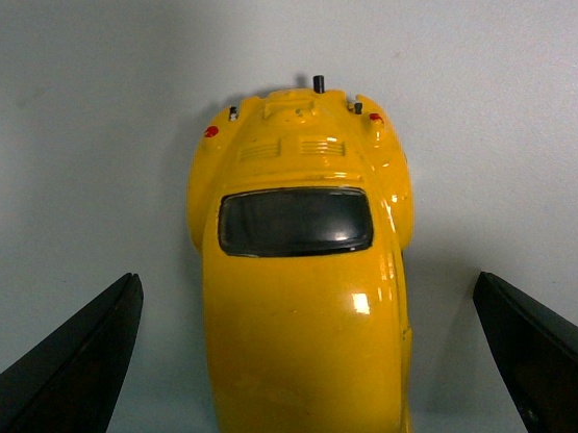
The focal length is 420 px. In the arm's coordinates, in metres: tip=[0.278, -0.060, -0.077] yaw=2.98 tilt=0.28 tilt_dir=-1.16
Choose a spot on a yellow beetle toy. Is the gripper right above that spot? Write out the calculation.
Yellow beetle toy: pixel (302, 288)
Where the gripper would land: (301, 276)
Gap right in the image ≈ 0.001 m
Gap up in the image ≈ 0.013 m (measured parallel to the ground, though from here the point appears below the landing spot)
Image right, in the arm's axes = (cos(yaw), sin(yaw)) = (cos(2.98), sin(2.98)) = (-0.987, 0.161)
Image up, in the arm's axes = (-sin(yaw), cos(yaw)) = (-0.161, -0.987)
Move = gap right × image right + gap up × image up = 0.001 × (-0.987, 0.161) + 0.013 × (-0.161, -0.987) = (-0.003, -0.013) m
New position = tip + move = (0.278, -0.060) + (-0.003, -0.013) = (0.275, -0.073) m
Distance to move = √((-0.003)² + (-0.013)²) = 0.013 m
Lined up (within 0.02 m)? 0.013 < 0.02, so yes
